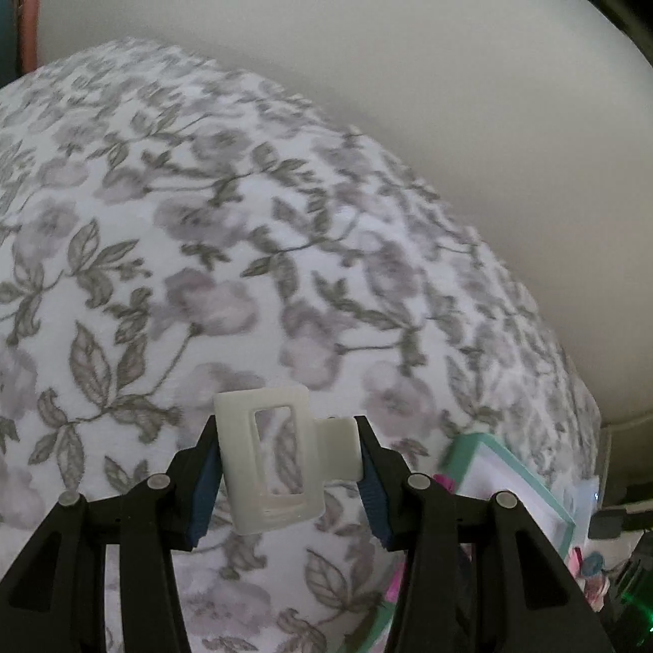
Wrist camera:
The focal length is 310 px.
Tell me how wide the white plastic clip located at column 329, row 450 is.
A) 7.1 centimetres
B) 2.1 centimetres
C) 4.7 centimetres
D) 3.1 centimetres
C)
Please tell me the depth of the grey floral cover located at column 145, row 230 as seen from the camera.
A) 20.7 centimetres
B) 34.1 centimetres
A)
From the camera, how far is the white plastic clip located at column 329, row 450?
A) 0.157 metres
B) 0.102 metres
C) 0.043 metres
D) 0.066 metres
B)
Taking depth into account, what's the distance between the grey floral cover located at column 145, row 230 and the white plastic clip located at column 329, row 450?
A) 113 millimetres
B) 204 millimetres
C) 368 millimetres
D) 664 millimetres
B)
